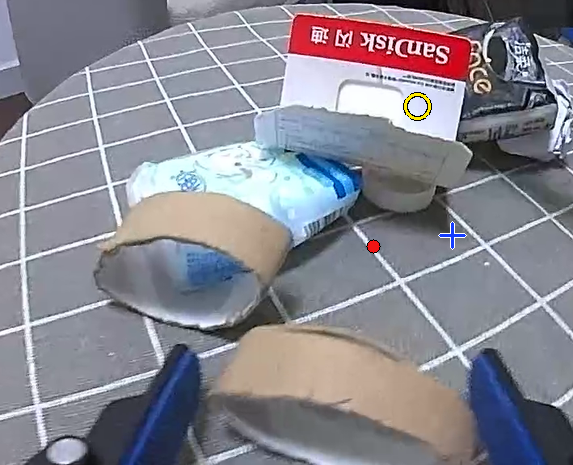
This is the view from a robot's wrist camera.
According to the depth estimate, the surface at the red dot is 7.0 in from the camera.
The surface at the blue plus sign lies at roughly 7.2 in from the camera.
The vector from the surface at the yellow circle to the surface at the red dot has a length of 2.4 in.
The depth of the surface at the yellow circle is 7.5 in.
